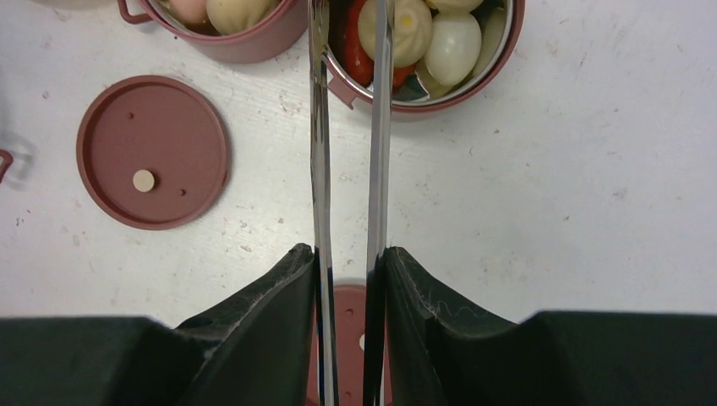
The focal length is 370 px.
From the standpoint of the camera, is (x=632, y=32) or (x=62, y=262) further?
(x=62, y=262)

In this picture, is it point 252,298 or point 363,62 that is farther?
point 363,62

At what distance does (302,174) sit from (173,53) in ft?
0.548

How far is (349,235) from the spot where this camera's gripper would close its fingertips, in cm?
20.8

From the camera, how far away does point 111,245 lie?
36.7 cm

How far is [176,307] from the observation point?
371mm

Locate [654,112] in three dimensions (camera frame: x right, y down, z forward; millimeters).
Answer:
(275, -83, 334)

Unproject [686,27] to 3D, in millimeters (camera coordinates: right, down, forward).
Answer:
(297, -157, 326)

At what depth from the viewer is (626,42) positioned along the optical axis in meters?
0.329

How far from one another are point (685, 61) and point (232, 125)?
42.0 centimetres

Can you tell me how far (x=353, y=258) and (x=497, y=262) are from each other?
13.9 cm

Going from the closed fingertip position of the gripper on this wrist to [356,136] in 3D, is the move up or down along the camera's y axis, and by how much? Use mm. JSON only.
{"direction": "up", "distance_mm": 80}

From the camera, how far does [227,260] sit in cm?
36.4

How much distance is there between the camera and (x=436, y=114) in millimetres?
341

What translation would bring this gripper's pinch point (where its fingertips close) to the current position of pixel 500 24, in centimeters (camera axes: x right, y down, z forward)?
(10.6, -14.4, 10.9)

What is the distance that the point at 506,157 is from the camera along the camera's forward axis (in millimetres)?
344

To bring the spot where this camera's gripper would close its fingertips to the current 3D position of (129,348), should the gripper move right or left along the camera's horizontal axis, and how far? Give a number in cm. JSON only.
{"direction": "left", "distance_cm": 1.6}

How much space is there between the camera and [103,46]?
34.7 centimetres

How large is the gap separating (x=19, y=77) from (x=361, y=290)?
392 millimetres

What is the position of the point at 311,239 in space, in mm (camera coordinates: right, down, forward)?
(-43, 36, 357)

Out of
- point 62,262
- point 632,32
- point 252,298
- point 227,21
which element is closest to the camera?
point 252,298

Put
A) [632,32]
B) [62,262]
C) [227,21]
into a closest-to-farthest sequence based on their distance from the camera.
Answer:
[227,21]
[632,32]
[62,262]

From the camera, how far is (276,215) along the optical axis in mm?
357

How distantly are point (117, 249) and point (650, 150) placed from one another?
0.525 metres

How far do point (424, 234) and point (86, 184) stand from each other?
0.326m

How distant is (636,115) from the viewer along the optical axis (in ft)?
1.100

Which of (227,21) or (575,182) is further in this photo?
(575,182)
